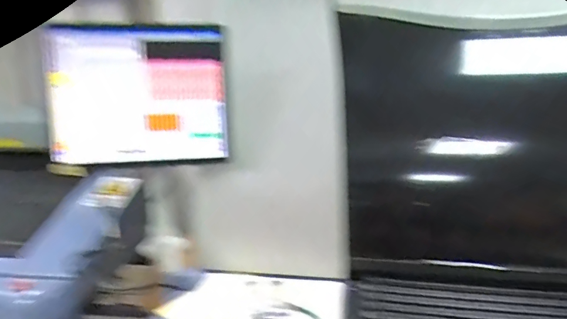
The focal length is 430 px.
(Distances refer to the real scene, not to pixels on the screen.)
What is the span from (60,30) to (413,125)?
3.161 feet

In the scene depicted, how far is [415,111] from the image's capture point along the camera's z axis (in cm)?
124.2

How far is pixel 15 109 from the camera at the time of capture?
69.88 inches

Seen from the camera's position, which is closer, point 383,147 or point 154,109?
point 154,109

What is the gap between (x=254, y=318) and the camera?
829 millimetres

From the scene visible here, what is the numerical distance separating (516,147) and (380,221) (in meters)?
0.645

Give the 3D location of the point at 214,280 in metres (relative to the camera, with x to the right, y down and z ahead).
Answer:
(-0.162, 0.284, 1.000)

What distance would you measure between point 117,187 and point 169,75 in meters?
0.951

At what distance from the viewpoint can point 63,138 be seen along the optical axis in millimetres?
894

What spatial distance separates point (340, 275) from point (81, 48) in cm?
76.4

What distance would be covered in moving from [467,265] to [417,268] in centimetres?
10.9

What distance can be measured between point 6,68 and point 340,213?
59.69 inches

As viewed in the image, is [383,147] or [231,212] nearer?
[231,212]

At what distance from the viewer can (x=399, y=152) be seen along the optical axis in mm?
1457

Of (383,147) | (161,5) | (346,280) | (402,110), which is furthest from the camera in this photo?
(161,5)

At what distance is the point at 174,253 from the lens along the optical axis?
39.02 inches

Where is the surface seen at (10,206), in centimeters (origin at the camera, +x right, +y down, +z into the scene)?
(-101.6, 17.4, 158.7)

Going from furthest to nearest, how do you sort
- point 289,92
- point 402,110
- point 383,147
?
point 383,147 > point 402,110 > point 289,92

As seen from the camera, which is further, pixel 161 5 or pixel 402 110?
pixel 161 5

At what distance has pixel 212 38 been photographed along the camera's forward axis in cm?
86.8

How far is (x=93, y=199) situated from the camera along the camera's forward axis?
65.66 inches

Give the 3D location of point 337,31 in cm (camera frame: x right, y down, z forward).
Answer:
(14.1, -33.7, 111.9)

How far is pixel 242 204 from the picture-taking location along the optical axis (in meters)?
1.171
